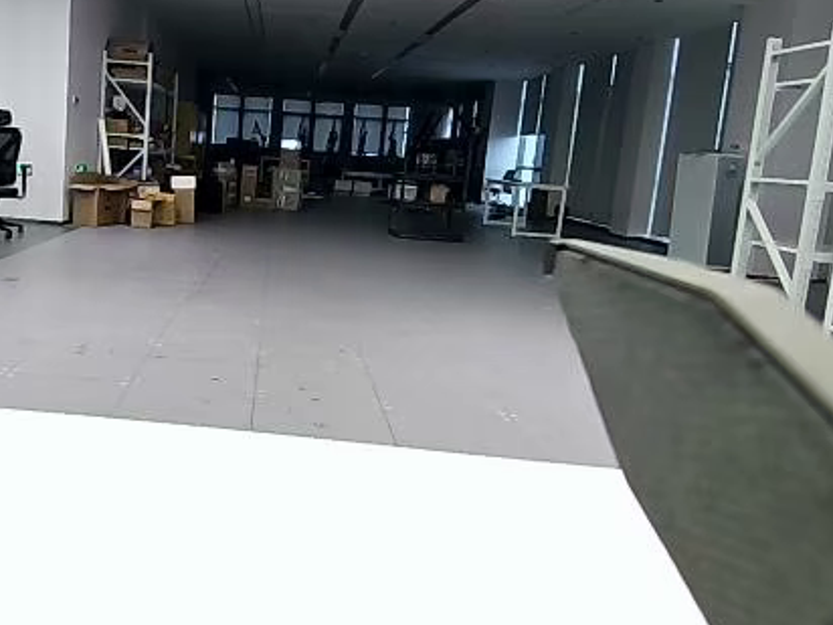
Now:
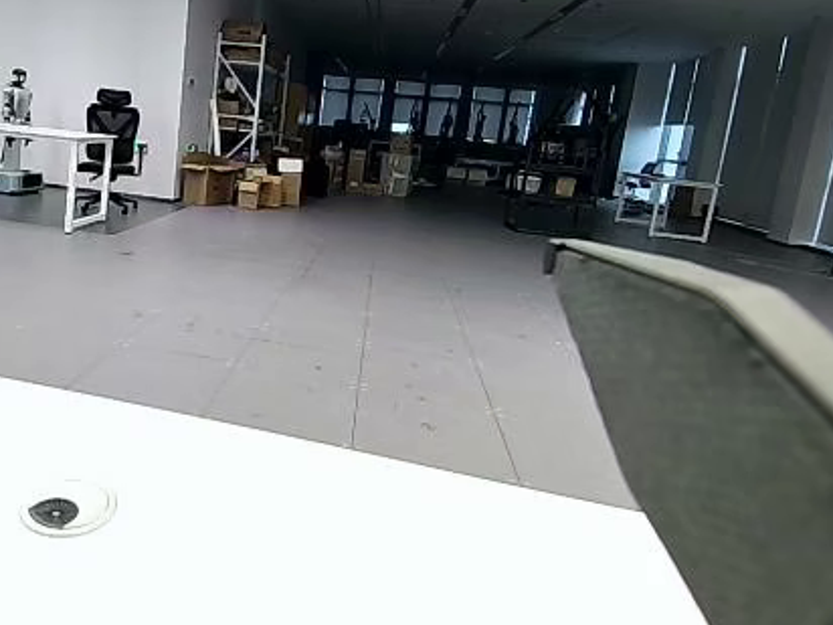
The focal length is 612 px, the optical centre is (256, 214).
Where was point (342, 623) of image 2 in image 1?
[199, 581]
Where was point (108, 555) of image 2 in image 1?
out of view
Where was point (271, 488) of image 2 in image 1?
[138, 471]
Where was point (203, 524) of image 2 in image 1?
[63, 511]
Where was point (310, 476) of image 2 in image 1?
[177, 456]
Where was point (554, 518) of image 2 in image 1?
[404, 468]
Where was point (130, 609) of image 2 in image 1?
out of view
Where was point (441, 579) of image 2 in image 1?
[297, 531]
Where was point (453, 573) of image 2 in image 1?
[309, 525]
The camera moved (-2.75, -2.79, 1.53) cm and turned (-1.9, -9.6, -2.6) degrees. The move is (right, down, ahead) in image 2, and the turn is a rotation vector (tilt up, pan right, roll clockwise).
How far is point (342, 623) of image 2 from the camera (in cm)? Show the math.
Match in image 1: (199, 581)
Lens distortion: small
Without the rotation = (199, 581) rotated by (1.9, 9.6, 2.6) degrees = (286, 552)
Shift in y = 552 - 623 = -71 px
Pixels from centre = 552 - 214 = 338 px
Depth = (focal length · move down - pixels from centre · move ahead) / shift = (612 · (-2.79) - 338 · 1.53) / (-71) = (-1707.48 - 517.14) / (-71) = -2224.62 / (-71) = 31.3 cm
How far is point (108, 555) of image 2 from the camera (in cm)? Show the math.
Match in image 1: out of view, so can't triangulate
Depth ≈ 34.8 cm
